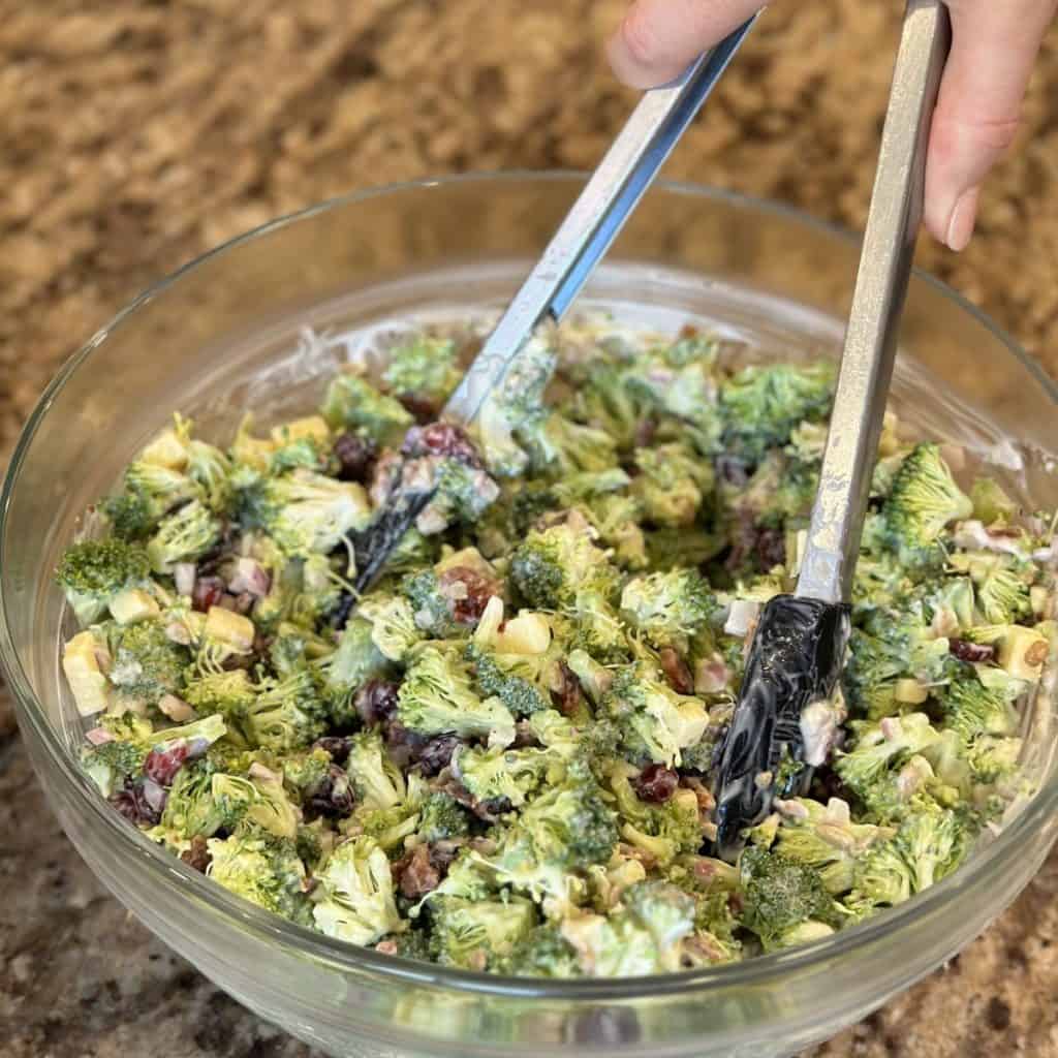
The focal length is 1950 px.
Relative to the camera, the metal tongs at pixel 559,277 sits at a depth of 53.5 cm.
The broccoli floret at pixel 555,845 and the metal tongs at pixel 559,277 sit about 16.9 cm from each other.
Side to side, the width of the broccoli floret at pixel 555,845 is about 2.2 cm.
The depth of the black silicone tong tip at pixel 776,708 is 47.2 cm.
